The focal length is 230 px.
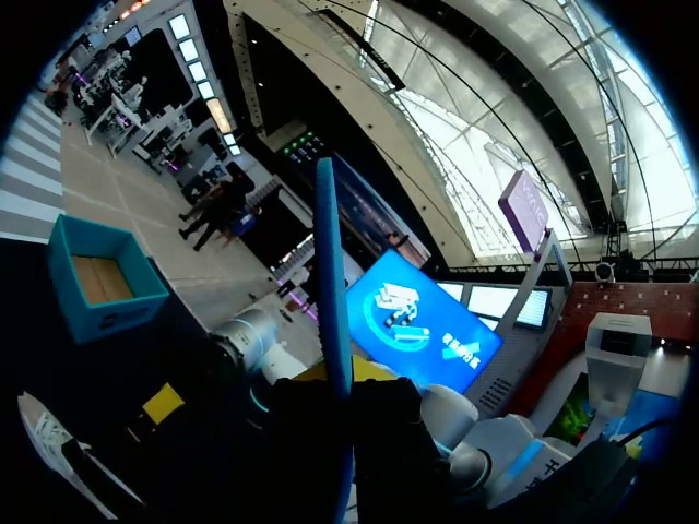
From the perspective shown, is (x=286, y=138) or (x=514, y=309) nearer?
(x=514, y=309)

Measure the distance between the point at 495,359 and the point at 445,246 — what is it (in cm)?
476.0

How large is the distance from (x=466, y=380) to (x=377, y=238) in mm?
6576

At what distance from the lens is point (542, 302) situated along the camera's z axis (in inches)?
81.47

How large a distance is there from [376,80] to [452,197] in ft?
14.469

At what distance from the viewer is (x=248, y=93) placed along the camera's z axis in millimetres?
5897

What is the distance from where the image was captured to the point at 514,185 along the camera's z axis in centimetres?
157.2

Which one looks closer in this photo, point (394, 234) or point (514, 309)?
point (514, 309)

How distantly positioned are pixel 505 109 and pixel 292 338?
7.101m

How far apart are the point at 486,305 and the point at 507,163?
3.878 m

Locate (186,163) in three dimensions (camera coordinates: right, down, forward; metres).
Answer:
(-4.975, -3.225, 5.321)

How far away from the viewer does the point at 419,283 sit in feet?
4.873

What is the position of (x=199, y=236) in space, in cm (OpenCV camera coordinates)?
(-336.7, -71.0, 445.7)

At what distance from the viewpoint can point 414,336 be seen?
136.7 cm

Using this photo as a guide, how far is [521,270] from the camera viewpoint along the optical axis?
3.901 meters

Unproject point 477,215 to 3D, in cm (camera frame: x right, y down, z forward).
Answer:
(348.2, -138.7, 536.4)

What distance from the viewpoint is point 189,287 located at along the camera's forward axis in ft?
8.763

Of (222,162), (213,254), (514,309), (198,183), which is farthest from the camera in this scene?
(222,162)

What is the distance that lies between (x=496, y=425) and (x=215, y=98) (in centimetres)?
837.1

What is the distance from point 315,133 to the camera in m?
7.252

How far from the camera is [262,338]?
1.270 ft

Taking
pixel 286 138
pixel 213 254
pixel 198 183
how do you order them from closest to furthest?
pixel 213 254 < pixel 198 183 < pixel 286 138

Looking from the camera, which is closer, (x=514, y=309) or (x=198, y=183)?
(x=514, y=309)
